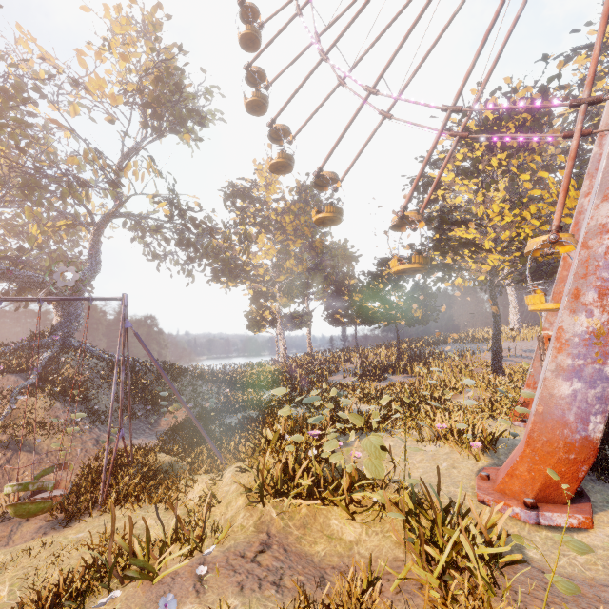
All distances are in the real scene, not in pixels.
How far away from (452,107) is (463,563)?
14.9m

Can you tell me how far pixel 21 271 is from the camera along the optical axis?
68.9 ft

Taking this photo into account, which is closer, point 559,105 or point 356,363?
point 559,105

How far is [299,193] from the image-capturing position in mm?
45438

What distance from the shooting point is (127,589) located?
15.7ft

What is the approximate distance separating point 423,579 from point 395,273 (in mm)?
11397

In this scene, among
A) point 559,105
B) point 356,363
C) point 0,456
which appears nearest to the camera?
point 559,105

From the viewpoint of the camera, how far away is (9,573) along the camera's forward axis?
599 centimetres

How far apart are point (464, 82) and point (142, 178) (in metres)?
16.9

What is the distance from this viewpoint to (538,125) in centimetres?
2031

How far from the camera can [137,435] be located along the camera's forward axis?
16766 millimetres

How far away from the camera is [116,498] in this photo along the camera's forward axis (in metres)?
8.48

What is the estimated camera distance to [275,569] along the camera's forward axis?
5293 mm

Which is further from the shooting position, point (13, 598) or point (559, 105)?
point (559, 105)

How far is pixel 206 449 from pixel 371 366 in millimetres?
21307

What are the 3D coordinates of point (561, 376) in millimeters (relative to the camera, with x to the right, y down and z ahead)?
(6053, 1689, 7160)

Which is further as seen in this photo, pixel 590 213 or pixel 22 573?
pixel 590 213

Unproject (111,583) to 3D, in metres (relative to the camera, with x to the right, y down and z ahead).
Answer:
(-3.18, 4.61, 5.03)

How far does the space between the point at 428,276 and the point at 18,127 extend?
35.5 meters

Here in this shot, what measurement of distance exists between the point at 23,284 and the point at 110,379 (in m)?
9.63

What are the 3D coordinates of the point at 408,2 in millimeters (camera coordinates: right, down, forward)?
(5571, -16154, 16281)

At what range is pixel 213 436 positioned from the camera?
1482cm

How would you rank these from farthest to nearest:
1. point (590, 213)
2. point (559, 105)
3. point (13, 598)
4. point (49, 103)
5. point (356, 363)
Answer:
point (356, 363)
point (49, 103)
point (559, 105)
point (590, 213)
point (13, 598)
